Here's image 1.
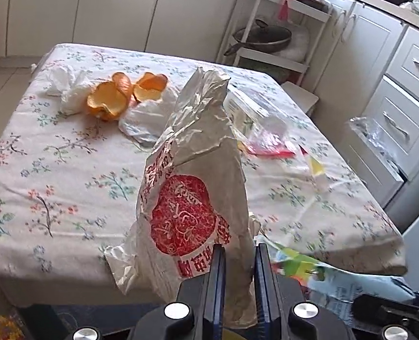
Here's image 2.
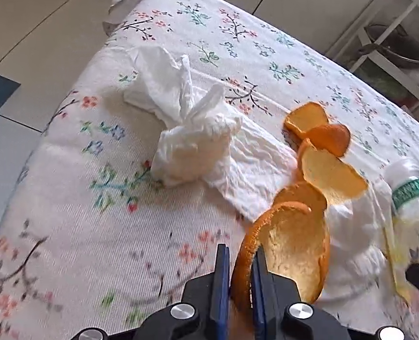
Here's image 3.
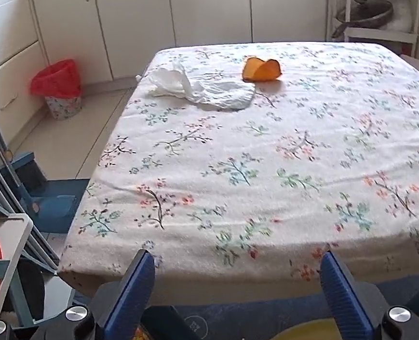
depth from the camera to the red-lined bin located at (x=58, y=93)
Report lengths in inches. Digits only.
50.3
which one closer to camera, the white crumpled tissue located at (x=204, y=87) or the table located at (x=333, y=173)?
table
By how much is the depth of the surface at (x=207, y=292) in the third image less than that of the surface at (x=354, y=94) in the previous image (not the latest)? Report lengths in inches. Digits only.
6.3
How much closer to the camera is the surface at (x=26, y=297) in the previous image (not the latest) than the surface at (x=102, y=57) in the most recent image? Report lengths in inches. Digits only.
50.9
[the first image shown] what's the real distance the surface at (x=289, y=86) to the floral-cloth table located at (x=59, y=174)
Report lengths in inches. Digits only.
44.9
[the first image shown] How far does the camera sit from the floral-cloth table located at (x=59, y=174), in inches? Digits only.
10.6
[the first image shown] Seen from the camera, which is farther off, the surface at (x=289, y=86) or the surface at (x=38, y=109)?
surface at (x=289, y=86)
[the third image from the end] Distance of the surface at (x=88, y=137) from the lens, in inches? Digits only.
13.0
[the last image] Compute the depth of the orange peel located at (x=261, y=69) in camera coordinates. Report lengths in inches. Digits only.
16.0
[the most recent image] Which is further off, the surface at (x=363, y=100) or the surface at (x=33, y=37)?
surface at (x=33, y=37)
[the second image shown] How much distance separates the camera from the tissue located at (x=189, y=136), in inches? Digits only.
6.6
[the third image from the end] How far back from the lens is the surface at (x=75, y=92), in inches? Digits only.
14.0
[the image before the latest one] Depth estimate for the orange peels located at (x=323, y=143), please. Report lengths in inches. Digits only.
9.2
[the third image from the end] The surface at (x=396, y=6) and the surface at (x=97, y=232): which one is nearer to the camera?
surface at (x=97, y=232)
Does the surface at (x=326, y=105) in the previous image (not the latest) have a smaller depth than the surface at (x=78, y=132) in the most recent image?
Yep.
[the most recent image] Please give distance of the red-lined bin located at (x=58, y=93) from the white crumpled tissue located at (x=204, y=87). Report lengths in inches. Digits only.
46.3
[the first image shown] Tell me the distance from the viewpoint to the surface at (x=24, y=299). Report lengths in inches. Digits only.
7.8
